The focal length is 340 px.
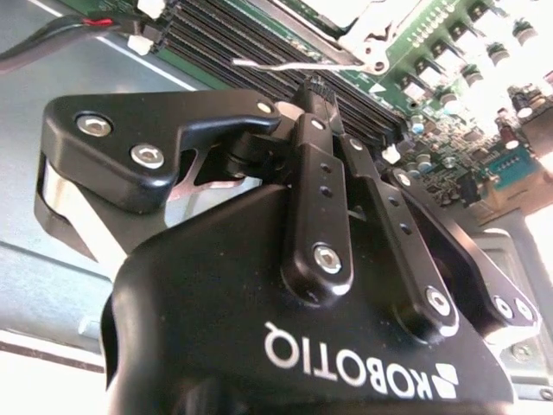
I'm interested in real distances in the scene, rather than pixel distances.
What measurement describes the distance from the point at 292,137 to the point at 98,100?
0.211 feet

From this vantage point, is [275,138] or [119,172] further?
[275,138]

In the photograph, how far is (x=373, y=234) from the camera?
0.098 m

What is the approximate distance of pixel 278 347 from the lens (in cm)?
6.1

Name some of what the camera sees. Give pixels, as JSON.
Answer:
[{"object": "thin wire locking lever", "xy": [285, 66]}]

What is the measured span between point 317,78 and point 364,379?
0.468 feet

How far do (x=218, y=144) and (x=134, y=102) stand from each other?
3.3 centimetres

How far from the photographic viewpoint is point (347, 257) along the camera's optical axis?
0.259 feet

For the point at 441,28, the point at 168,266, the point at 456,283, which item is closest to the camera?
the point at 168,266

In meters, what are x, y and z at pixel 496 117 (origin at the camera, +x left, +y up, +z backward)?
(-0.120, 0.046, -0.184)

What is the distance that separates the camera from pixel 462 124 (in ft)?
0.624

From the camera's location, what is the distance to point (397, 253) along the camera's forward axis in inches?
3.47

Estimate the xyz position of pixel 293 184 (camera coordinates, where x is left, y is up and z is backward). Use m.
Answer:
(-0.005, 0.005, -0.098)

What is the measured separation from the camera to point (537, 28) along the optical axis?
0.150 m

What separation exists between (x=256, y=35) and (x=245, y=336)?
140 millimetres

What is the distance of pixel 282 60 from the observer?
16.5 centimetres

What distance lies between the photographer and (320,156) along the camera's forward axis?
0.107 metres

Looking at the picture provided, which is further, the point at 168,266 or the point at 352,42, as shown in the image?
the point at 352,42
